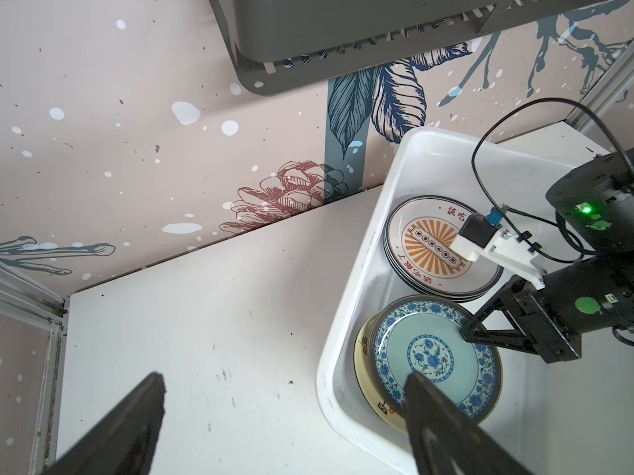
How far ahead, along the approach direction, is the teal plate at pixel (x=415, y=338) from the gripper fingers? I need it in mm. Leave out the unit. 204
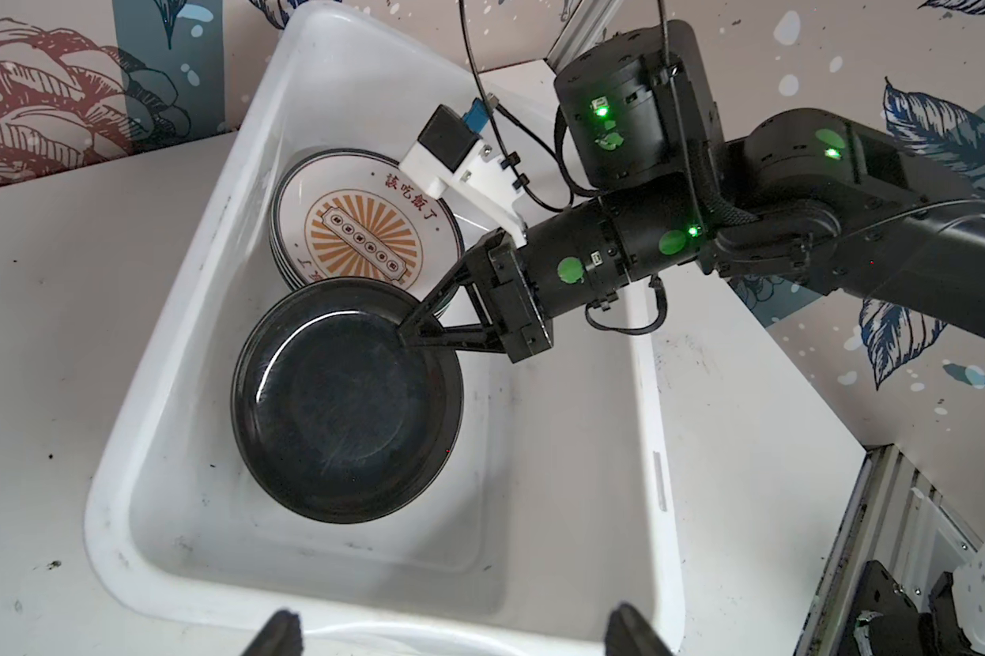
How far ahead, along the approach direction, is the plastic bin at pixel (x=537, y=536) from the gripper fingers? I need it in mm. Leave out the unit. 248
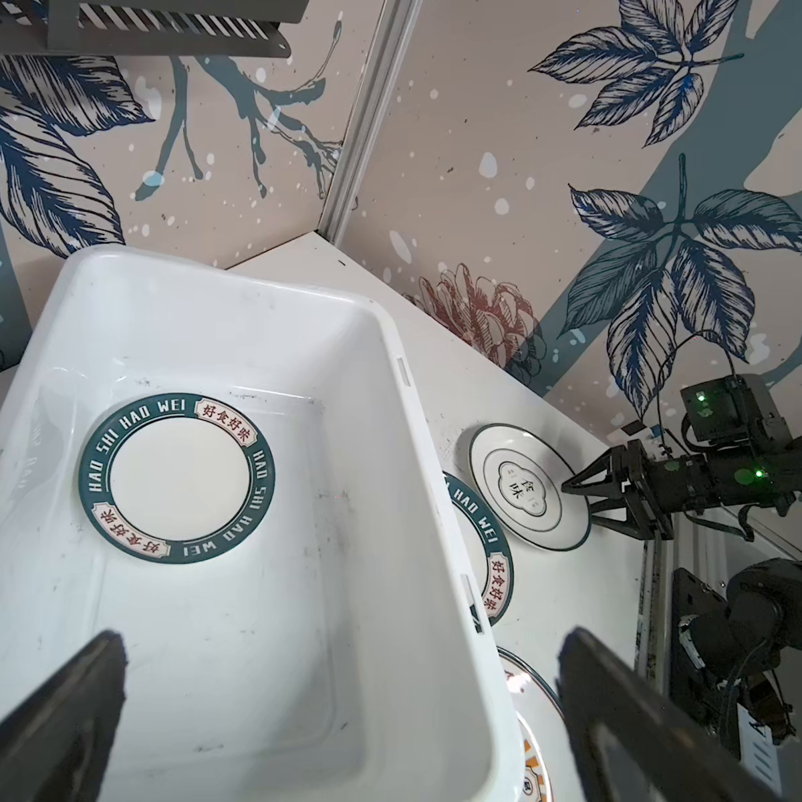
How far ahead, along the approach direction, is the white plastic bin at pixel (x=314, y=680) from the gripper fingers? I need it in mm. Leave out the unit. 178
